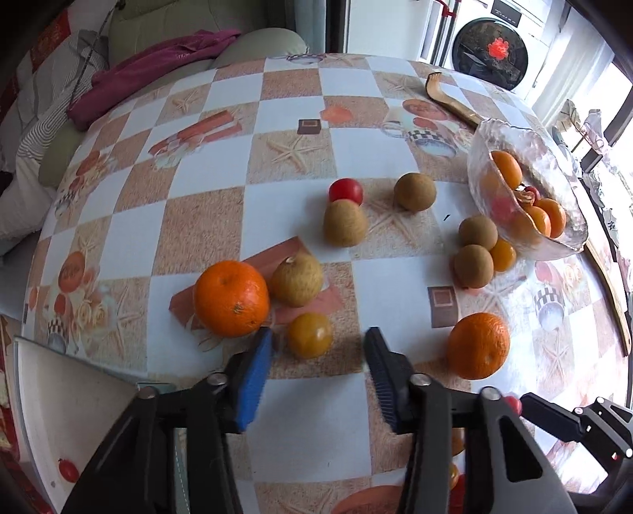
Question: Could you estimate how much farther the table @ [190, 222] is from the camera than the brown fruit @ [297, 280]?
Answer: 0.038m.

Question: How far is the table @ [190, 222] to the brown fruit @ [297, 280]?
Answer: 0.096m.

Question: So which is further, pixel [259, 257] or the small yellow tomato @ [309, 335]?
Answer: Pixel [259, 257].

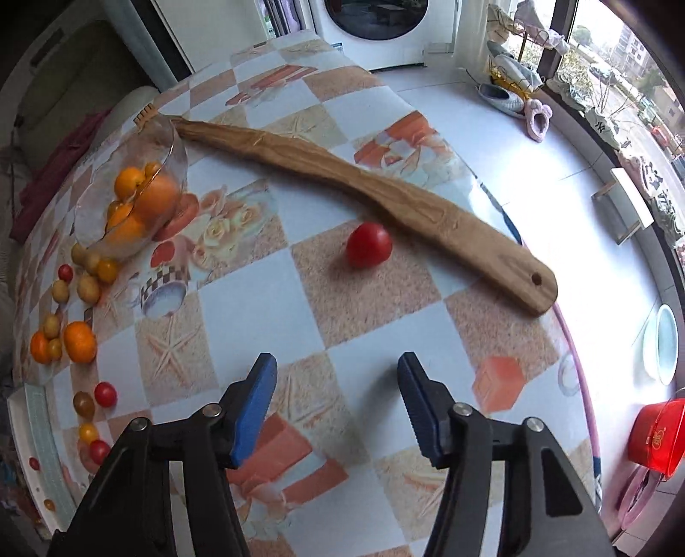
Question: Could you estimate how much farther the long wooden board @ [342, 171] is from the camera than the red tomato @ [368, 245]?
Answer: 0.023m.

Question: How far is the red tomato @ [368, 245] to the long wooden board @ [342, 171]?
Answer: 0.057m.

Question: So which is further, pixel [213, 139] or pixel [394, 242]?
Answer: Pixel [213, 139].

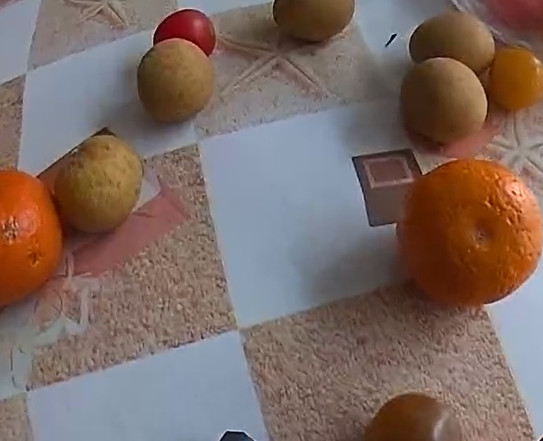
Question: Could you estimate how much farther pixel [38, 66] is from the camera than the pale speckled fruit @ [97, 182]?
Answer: 0.058m.

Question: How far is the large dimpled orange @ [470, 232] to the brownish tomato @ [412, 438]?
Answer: 0.048m.

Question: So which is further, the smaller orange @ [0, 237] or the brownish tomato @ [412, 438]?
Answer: The smaller orange.

